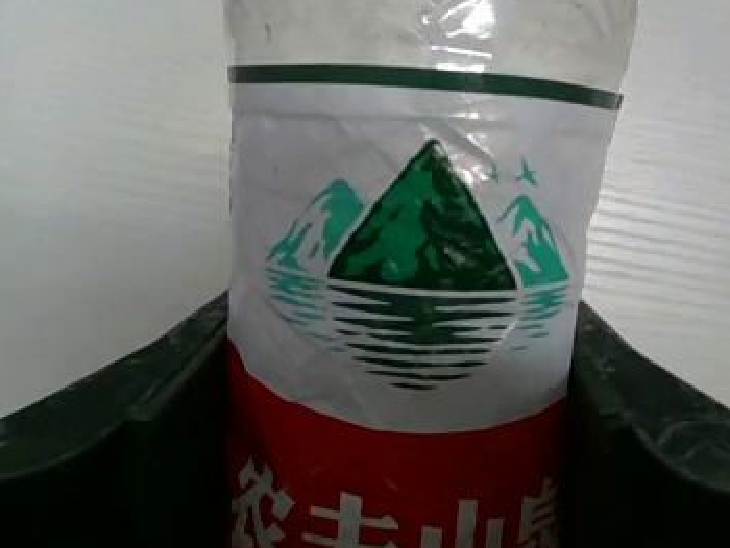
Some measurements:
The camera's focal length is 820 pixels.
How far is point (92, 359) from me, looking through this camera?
22.7 centimeters
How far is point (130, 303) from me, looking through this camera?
22.7 centimeters
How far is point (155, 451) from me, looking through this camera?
8.1 centimeters
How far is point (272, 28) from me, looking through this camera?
9.6 centimeters
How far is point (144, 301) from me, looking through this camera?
22.7 centimeters
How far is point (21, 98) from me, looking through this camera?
22.4 centimeters
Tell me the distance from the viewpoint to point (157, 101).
22.6 centimeters
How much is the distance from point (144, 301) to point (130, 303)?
0.4 centimeters
